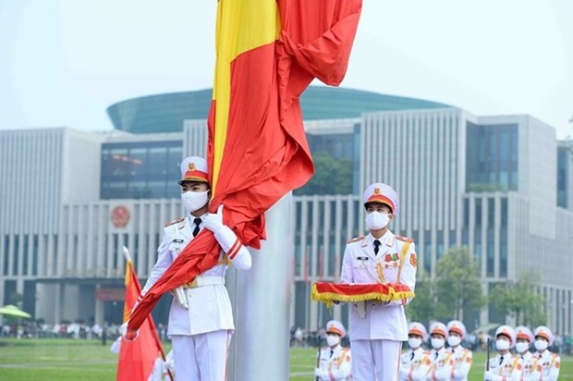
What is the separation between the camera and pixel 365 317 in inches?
341

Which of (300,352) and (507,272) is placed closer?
(300,352)

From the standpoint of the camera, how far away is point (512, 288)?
74312 mm

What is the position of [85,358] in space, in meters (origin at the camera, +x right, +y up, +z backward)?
(-6.21, -5.18, -43.34)

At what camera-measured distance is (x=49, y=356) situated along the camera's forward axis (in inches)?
1754

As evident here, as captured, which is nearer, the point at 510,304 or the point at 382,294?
the point at 382,294

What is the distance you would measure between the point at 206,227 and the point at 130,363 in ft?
22.9

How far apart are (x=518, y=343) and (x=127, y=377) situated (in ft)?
14.7

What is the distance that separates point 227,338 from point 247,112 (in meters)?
1.31

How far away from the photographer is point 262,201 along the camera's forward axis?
25.8 feet

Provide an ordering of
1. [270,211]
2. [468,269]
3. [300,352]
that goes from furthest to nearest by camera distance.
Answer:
1. [468,269]
2. [300,352]
3. [270,211]

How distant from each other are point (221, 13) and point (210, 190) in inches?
41.3

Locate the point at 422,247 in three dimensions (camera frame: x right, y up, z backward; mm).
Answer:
(7746, -3230, -79750)

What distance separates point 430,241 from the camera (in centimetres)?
7969

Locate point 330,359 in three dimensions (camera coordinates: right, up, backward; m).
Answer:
(0.53, -2.04, -16.95)

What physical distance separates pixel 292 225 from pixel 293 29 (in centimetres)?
113

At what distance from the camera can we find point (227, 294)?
820 centimetres

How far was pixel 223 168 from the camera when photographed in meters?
8.08

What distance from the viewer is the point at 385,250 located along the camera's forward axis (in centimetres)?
877

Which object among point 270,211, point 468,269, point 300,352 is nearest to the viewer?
point 270,211

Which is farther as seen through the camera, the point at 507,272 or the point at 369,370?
the point at 507,272

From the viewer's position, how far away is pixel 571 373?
33.2 m

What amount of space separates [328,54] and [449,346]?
975 cm
